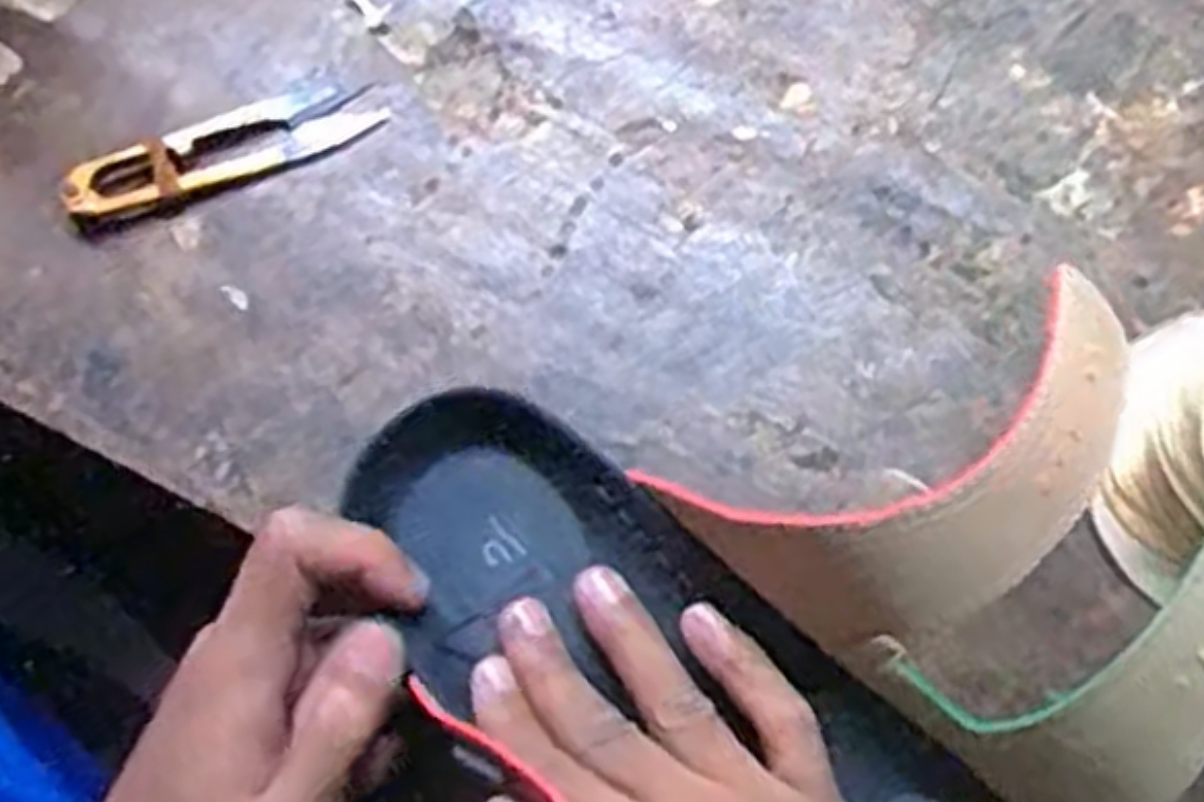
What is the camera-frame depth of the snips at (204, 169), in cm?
44.2
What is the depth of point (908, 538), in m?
0.332
